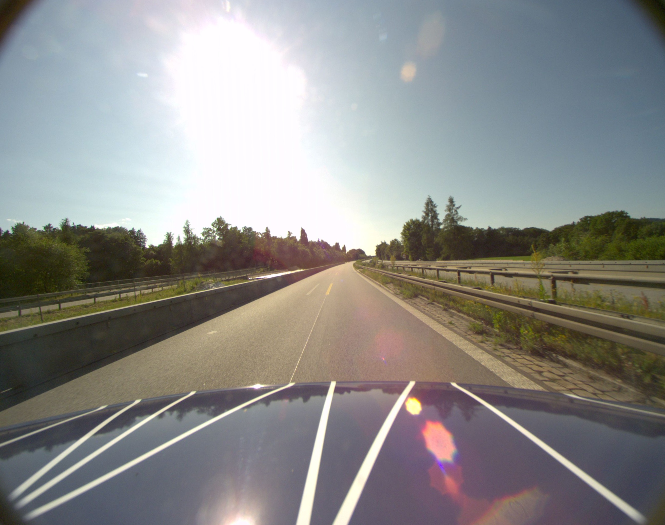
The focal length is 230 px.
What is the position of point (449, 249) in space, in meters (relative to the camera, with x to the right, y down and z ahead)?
(21.24, -2.88, 42.96)

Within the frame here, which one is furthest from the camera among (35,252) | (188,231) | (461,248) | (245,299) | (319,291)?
(188,231)

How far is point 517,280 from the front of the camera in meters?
6.52

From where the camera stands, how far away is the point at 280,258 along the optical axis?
57135 millimetres

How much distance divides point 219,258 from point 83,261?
30.4 meters

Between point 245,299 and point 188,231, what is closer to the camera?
point 245,299

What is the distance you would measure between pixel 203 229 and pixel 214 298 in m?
67.1

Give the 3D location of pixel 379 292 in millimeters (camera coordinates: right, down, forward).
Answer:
(2412, 1420, 12311)

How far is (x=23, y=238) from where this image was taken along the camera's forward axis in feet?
78.0

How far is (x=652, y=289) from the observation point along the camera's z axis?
3359mm

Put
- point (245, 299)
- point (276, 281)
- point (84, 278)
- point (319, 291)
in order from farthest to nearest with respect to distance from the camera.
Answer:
1. point (84, 278)
2. point (276, 281)
3. point (319, 291)
4. point (245, 299)

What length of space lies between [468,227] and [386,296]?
134ft

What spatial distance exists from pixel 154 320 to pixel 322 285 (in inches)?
466

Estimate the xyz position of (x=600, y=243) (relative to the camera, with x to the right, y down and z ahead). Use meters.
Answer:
(20.50, -1.64, 17.94)

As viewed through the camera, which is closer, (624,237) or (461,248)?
(624,237)

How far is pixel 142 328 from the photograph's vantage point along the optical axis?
4.84 m

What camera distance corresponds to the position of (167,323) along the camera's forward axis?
5579mm

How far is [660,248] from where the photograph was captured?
43.6 ft

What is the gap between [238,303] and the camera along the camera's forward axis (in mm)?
9391

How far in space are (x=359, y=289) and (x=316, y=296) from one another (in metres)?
3.05

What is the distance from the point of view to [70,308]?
16.9m

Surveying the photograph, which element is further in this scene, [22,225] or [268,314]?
[22,225]

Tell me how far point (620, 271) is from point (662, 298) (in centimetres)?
955
